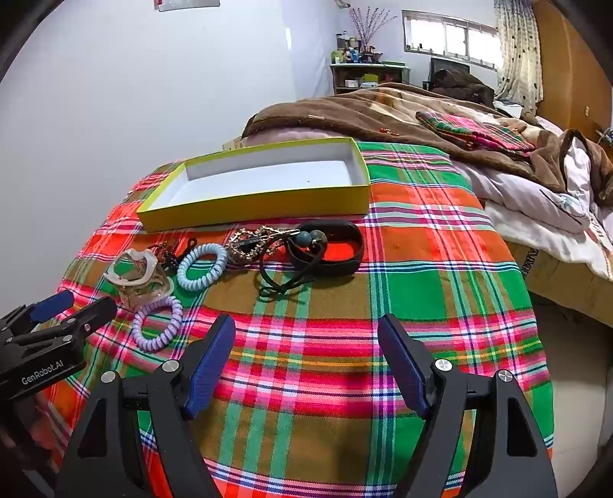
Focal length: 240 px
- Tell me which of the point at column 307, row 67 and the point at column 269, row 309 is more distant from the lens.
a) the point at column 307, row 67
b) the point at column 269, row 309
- a) the point at column 307, row 67
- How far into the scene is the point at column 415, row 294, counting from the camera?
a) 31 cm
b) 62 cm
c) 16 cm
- c) 16 cm
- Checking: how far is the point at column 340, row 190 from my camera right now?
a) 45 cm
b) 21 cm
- b) 21 cm
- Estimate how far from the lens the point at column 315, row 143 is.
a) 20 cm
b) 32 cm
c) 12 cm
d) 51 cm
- b) 32 cm
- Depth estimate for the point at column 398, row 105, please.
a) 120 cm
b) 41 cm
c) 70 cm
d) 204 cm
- c) 70 cm
